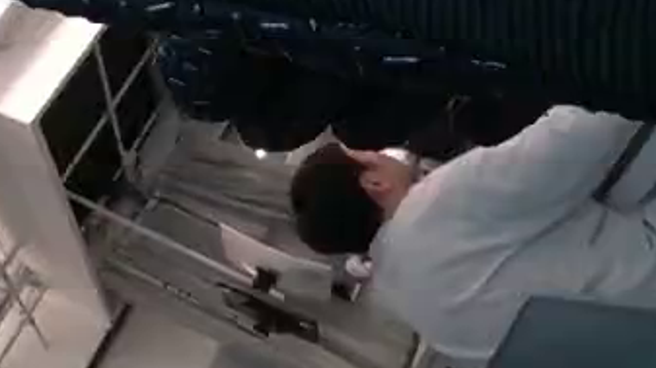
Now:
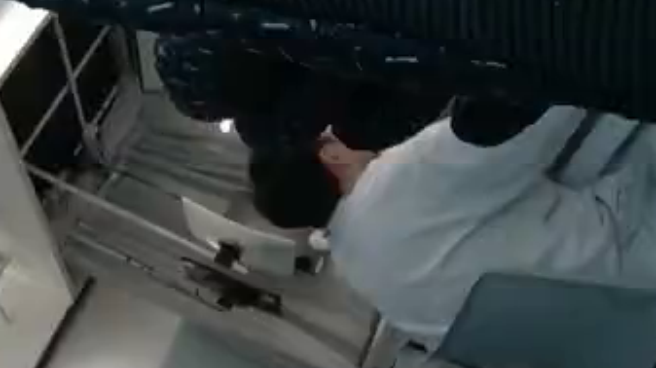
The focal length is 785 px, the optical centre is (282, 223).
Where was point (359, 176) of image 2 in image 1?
[400, 201]
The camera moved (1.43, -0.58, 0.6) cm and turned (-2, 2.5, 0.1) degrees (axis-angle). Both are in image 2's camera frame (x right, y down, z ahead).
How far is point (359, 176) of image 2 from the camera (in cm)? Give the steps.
Same point in image 1: (400, 201)
Lens distortion: small
With the camera's turn undone = (400, 201) rotated by (2, -2.5, -0.1) degrees = (365, 174)
Disparity in x = 365 − 359 = 6 px, too small to triangulate
Depth by eye ≈ 123.1 cm
